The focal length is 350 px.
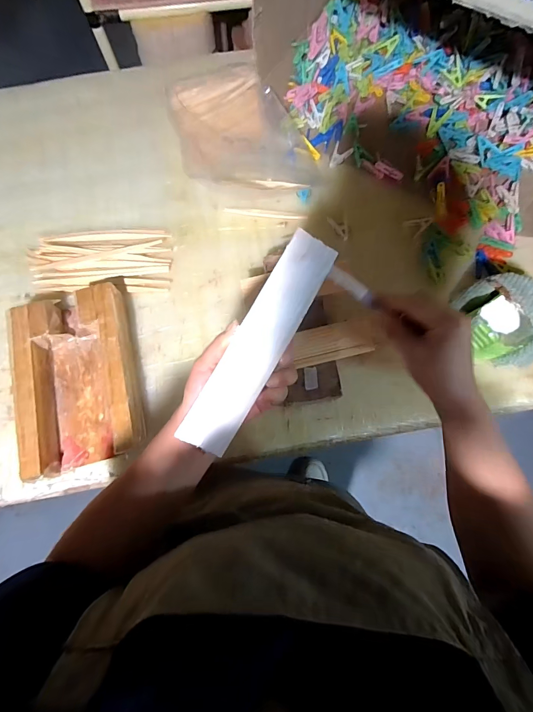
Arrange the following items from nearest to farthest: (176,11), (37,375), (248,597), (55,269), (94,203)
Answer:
1. (248,597)
2. (37,375)
3. (55,269)
4. (94,203)
5. (176,11)

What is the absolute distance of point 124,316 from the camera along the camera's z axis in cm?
59.9

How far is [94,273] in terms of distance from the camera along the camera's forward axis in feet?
2.050

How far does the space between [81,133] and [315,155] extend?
0.503 metres

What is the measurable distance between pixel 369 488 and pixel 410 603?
1.172m

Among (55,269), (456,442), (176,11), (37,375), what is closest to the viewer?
(456,442)

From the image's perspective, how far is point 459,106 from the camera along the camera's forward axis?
68.6 cm

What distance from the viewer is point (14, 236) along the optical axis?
0.637 m

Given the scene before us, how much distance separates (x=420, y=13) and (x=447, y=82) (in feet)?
0.464

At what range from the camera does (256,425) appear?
1.807 ft

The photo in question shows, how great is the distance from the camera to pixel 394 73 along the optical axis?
2.336 feet

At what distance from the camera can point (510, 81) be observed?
693 mm

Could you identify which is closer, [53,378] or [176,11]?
[53,378]

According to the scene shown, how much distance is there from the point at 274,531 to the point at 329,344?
30.9 centimetres

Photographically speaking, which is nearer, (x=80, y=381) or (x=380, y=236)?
(x=80, y=381)

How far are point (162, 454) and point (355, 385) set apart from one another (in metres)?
0.340

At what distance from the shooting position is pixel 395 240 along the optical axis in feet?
2.073

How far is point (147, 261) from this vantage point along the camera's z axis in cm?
63.0

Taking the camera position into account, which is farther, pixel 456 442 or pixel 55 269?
pixel 55 269

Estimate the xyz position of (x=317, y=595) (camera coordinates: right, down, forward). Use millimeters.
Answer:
(32, 150, 227)

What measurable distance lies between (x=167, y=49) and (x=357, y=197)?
0.632 m

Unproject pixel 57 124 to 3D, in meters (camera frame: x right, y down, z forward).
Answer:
(-0.446, -0.493, 0.725)

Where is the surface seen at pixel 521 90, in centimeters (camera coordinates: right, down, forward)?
(51.3, -53.4, 69.9)
